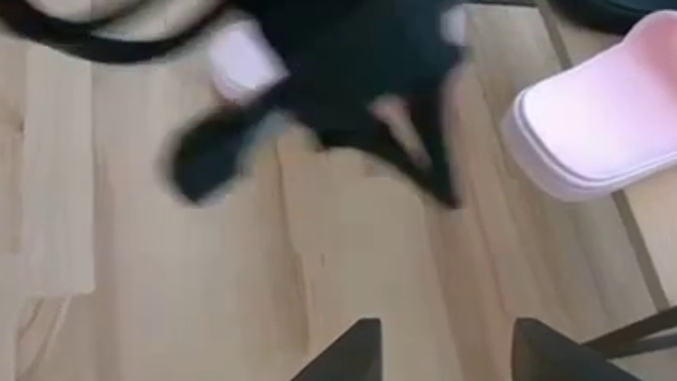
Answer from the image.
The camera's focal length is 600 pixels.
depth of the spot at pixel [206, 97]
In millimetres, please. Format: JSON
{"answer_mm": 516}
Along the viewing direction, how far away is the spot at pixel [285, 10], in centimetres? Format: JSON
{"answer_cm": 20.9}
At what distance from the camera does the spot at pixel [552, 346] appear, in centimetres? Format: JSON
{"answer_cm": 8.7}
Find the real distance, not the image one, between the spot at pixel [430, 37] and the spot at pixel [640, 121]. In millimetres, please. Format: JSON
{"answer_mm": 234}
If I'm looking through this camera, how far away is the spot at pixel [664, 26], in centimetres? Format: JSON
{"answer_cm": 37.9}
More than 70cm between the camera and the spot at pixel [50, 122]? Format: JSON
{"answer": false}
